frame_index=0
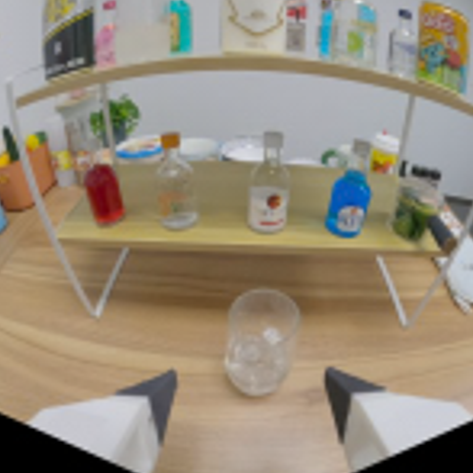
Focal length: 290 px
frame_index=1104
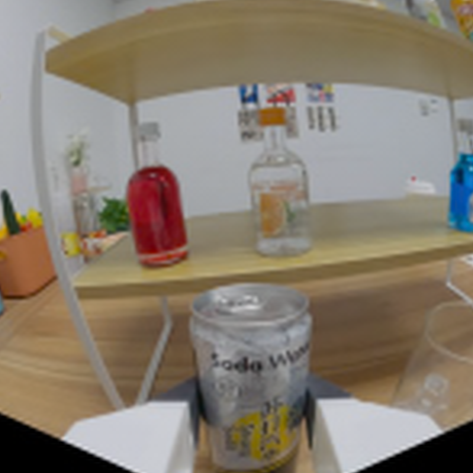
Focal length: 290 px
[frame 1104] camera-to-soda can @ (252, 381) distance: 8.7 centimetres
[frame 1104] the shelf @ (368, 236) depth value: 20.4 centimetres
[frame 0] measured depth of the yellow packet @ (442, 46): 14.5 centimetres
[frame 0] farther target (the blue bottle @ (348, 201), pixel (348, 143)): pixel (348, 143)
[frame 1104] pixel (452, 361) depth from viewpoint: 9.1 centimetres
